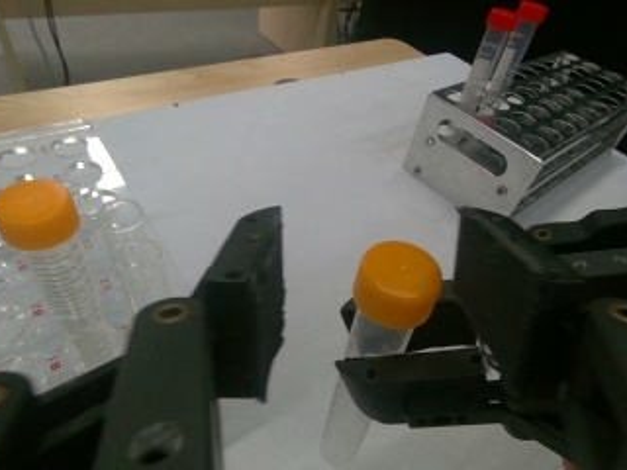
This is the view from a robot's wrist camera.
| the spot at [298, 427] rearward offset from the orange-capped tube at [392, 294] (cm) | 11.1 |
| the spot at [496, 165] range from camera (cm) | 31.7 |
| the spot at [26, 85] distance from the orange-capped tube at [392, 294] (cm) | 170.0 |
